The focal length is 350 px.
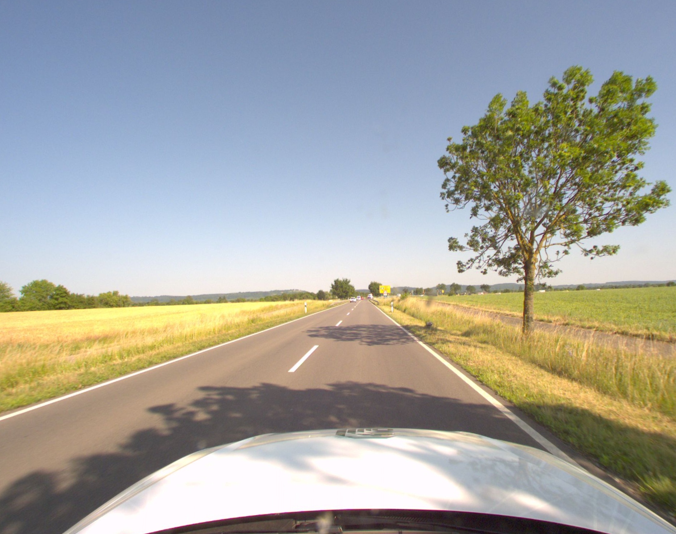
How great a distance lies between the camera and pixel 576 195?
951 cm

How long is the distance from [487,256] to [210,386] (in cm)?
1062

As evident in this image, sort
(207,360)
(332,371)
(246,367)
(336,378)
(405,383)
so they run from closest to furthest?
(405,383)
(336,378)
(332,371)
(246,367)
(207,360)

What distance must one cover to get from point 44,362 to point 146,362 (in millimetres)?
2083

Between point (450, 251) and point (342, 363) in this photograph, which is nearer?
point (342, 363)

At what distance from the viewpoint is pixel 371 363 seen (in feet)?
25.9

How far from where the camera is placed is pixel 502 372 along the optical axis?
20.8ft

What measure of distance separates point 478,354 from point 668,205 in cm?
713

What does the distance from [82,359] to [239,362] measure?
4.63 m

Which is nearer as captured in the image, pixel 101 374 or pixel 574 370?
pixel 574 370

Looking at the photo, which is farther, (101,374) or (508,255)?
(508,255)

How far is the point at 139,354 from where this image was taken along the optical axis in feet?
37.3

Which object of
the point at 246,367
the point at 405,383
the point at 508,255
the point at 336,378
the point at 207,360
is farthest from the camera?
the point at 508,255

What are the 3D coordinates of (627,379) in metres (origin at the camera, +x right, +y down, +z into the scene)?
(5.14, 1.97, 5.78)

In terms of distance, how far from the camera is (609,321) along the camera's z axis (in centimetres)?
1509

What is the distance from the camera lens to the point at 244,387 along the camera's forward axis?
20.2 ft

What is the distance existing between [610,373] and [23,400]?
9897mm

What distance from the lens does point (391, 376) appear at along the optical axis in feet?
21.6

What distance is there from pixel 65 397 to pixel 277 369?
3.55m

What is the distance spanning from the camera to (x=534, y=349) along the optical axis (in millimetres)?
8847

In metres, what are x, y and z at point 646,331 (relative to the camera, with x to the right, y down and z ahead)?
(10.93, 2.26, 11.64)

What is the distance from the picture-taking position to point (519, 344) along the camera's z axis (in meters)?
9.63

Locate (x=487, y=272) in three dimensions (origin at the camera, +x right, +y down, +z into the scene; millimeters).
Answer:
(5703, 211, 13047)
